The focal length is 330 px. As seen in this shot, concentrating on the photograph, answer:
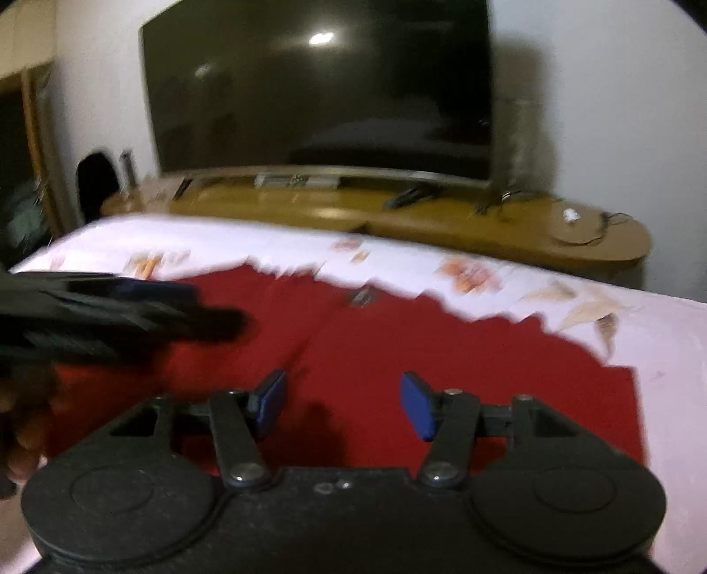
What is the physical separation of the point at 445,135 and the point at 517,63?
0.391 meters

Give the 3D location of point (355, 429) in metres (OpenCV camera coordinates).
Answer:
(0.005, 0.073, 0.170)

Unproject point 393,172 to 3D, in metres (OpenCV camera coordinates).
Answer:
(0.115, -0.308, 0.762)

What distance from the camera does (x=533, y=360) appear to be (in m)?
0.201

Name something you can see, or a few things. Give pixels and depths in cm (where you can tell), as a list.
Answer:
- black chair (95,176): 155.1 cm
- sheet (680,353)
- long wooden console (397,216): 69.6 cm
- large dark TV (323,93): 70.5 cm

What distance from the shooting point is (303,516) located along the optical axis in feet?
0.147

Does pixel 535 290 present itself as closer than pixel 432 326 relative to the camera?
No

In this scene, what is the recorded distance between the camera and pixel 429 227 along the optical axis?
641 millimetres

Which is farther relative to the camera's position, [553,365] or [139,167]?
[139,167]

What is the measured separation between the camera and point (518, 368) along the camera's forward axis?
197 millimetres

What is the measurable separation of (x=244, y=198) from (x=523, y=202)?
778 millimetres

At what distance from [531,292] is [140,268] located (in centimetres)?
44.9

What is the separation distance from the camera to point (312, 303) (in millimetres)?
277

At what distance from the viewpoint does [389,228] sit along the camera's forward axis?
2.178ft

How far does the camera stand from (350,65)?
638 mm

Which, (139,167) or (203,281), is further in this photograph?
(139,167)

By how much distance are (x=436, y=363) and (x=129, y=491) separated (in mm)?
195

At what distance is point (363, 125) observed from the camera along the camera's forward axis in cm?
72.1
